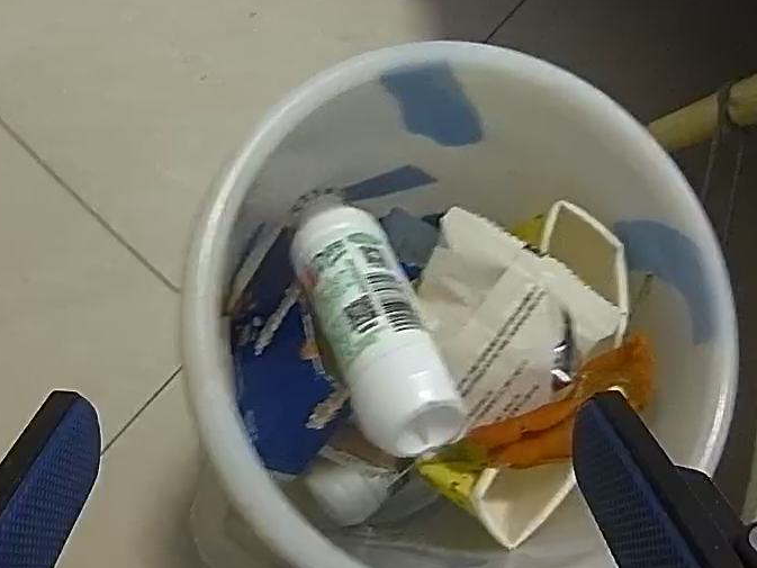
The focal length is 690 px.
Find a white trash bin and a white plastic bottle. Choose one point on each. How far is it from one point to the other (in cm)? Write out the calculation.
White trash bin: pixel (420, 129), depth ≈ 27.1 cm
White plastic bottle: pixel (358, 291), depth ≈ 23.6 cm
Difference across the image ≈ 6.5 cm
Depth difference = 27.1 - 23.6 = 3.5 cm
Distance = sqrt(difference across the image^2 + depth difference^2) = sqrt(6.5^2 + 3.5^2) = 7.4 cm
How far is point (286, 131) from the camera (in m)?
0.208
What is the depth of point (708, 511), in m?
0.077
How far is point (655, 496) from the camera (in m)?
0.082
